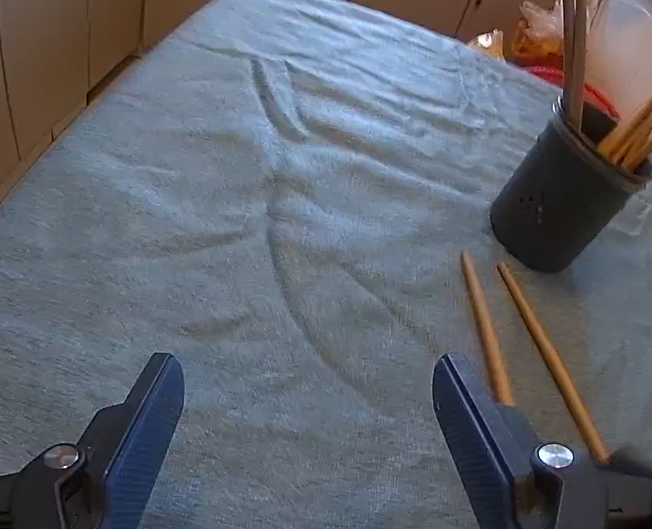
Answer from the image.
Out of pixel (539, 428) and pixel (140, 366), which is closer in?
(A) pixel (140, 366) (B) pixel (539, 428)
A
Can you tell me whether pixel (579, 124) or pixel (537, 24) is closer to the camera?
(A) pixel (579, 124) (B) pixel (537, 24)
A
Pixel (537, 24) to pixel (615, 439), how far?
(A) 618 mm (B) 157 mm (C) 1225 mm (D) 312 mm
C
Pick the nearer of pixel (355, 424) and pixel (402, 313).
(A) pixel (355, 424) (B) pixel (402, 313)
A
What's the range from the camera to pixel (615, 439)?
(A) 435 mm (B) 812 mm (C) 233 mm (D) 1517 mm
C
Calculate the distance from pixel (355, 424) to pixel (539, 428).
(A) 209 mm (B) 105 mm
B
